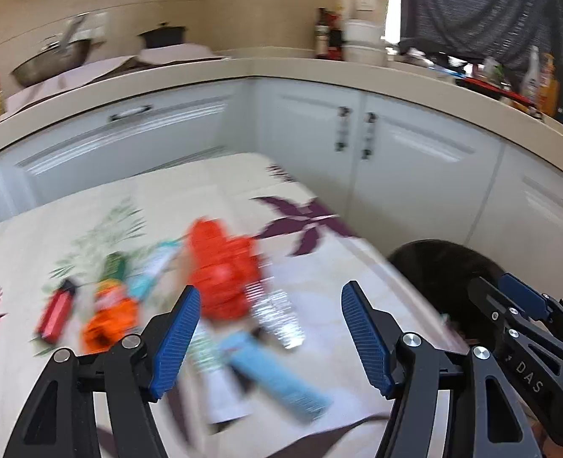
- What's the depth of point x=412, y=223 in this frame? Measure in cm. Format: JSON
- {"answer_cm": 58.3}
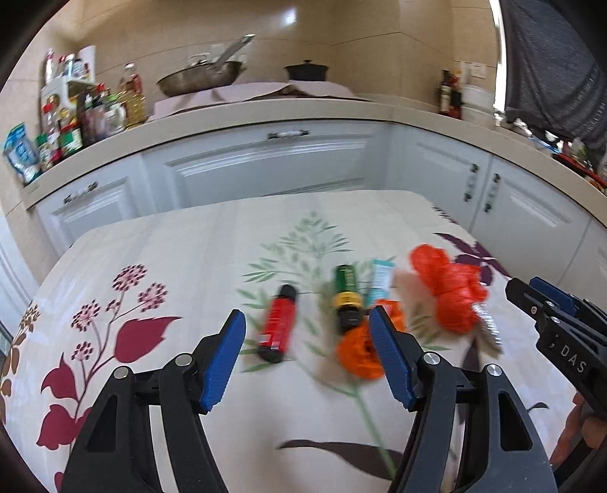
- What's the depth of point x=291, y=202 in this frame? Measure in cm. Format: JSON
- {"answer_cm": 38.5}
